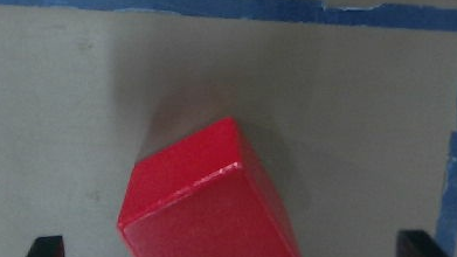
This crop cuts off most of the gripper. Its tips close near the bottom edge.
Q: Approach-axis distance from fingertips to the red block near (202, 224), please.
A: ~1.9 cm.
